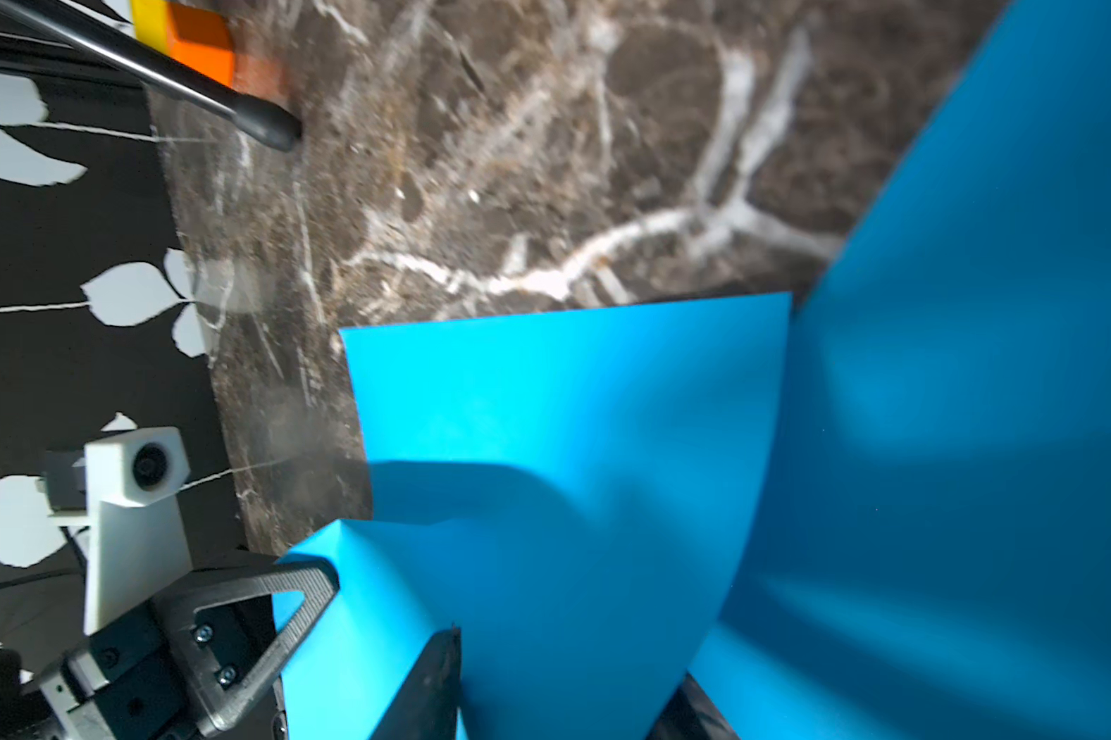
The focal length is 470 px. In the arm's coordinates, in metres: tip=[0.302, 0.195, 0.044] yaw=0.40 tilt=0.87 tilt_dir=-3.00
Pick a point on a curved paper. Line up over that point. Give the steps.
Curved paper: at (597, 452)
Spot straight below the gripper: (645, 567)
Offset right in the picture ≈ -0.015 m
Offset up in the picture ≈ 0.025 m
Picture right, in the arm's axes = (cos(yaw), sin(yaw)) = (cos(0.40), sin(0.40)) = (0.921, 0.389)
Picture up, in the arm's axes = (-sin(yaw), cos(yaw)) = (-0.389, 0.921)
Move = offset right · picture right + offset up · picture up = -0.015 · (0.921, 0.389) + 0.025 · (-0.389, 0.921) = (-0.024, 0.017) m
New position = tip + move = (0.302, 0.195) + (-0.024, 0.017) = (0.278, 0.212) m
Length of the move = √((-0.024)² + 0.017²) = 0.029 m
Lined up already (within 0.02 m)? 0.029 ≥ 0.02, so no
